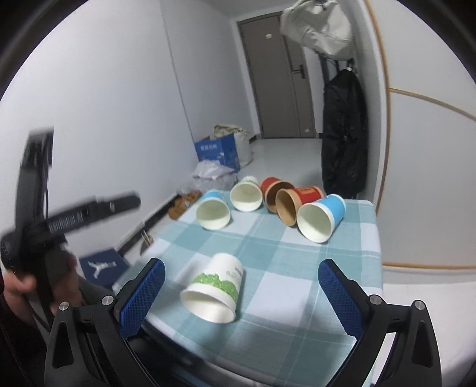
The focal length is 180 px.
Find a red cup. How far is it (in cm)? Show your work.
Pixel: (270, 187)
Edge pixels: (265, 203), (281, 180)
Span in pixels = sqrt((281 - 265)^2 + (203 - 180)^2) = 28 px
Real span: about 5.8 cm
Depth = focal length * real span / span in pixels = 180 * 5.8 / 28 = 37.3 cm
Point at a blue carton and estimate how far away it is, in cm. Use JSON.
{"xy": [222, 149], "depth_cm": 147.5}
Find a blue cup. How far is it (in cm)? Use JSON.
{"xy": [318, 218], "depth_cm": 29.4}
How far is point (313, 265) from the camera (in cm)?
26.1
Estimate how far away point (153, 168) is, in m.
1.200
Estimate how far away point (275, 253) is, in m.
0.300
